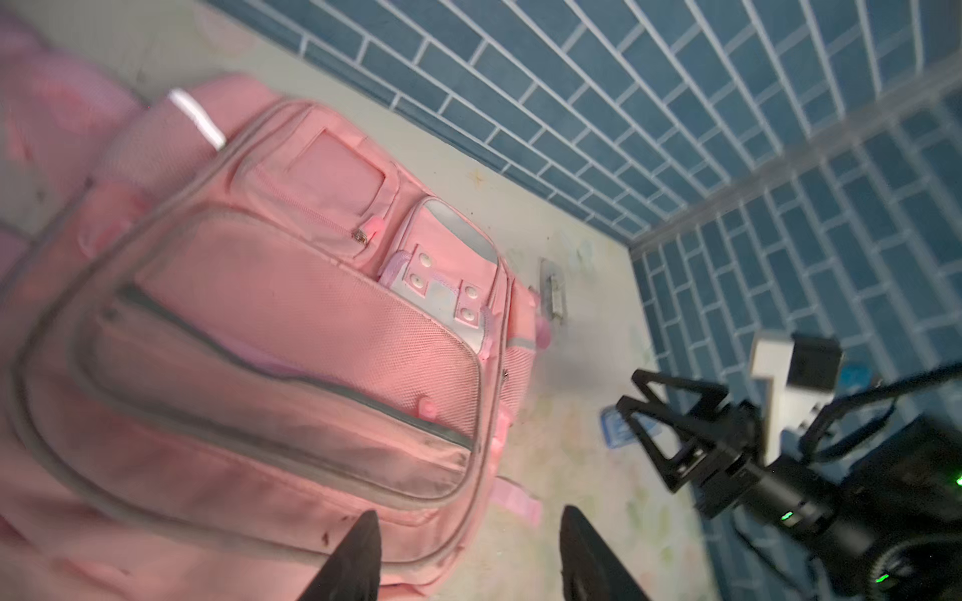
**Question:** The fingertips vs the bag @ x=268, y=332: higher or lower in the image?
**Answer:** lower

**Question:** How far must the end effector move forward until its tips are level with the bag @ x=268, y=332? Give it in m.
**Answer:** roughly 0.128m

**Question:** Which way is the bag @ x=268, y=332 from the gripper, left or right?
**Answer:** left

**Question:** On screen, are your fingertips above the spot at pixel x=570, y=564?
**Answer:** yes

